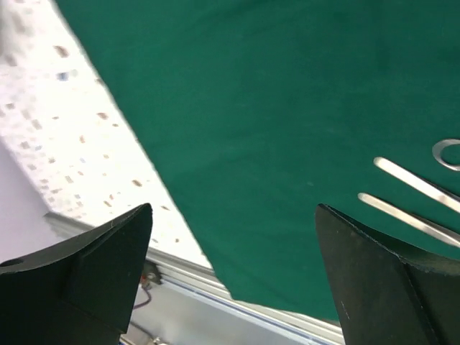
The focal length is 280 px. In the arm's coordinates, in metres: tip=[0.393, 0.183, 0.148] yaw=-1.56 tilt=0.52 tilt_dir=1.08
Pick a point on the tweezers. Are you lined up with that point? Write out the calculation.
Tweezers: at (432, 190)
Spot straight below the gripper: (304, 116)
Offset right in the picture ≈ 0.114 m
Offset up in the picture ≈ -0.041 m
Picture right, in the arm's axes = (cos(yaw), sin(yaw)) = (cos(-1.56), sin(-1.56)) = (0.011, -1.000)
Picture up, in the arm's axes = (-sin(yaw), cos(yaw)) = (1.000, 0.011)
Move = offset right × picture right + offset up × picture up = 0.114 × (0.011, -1.000) + (-0.041) × (1.000, 0.011) = (-0.040, -0.114) m
New position = tip + move = (0.393, 0.183) + (-0.040, -0.114) = (0.353, 0.069) m
Distance to move = √((-0.040)² + (-0.114)²) = 0.121 m
Lined up (within 0.02 m)? 0.121 ≥ 0.02, so no
